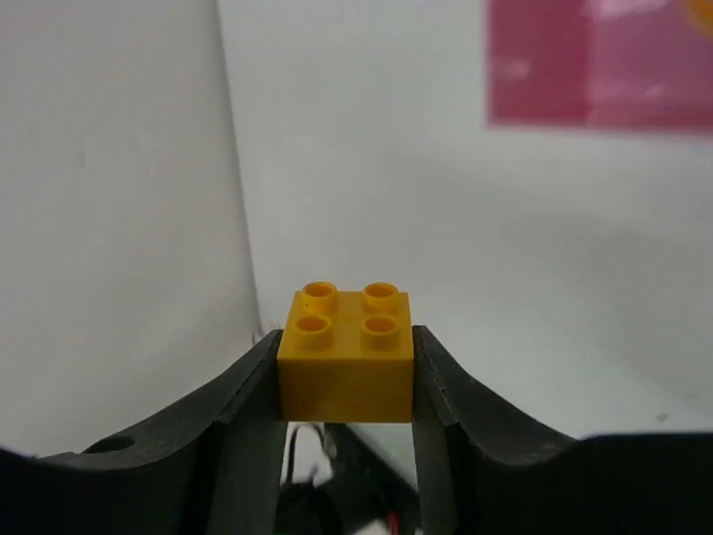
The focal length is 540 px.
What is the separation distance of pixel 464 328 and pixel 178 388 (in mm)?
496

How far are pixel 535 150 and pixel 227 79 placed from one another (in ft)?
1.452

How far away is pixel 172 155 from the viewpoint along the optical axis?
0.621 meters

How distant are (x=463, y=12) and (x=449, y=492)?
0.294m

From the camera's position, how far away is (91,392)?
2.207ft

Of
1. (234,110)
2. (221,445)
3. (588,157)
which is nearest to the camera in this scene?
(221,445)

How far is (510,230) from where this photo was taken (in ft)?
1.046

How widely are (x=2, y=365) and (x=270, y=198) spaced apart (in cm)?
35.2

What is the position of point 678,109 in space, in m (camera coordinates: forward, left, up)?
(0.218, -0.134, 0.066)

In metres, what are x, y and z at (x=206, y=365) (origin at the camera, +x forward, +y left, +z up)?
(0.752, 0.209, -0.136)

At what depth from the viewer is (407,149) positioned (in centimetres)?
38.2

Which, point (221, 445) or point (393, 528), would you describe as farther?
point (393, 528)

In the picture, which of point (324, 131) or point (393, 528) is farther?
point (393, 528)

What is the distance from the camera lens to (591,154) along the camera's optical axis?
10.25 inches

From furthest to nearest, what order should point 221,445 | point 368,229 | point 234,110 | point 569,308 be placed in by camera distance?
point 234,110 > point 368,229 > point 569,308 > point 221,445

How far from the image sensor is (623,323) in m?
0.270

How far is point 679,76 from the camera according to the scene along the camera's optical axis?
213 mm

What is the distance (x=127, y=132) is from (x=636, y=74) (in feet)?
1.701

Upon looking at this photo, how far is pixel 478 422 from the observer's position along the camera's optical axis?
0.081m

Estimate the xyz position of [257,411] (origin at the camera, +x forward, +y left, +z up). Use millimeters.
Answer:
(101, 18, -27)

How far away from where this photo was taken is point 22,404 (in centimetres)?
63.1

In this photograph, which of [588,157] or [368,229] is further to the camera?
[368,229]

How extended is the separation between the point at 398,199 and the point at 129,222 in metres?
0.362
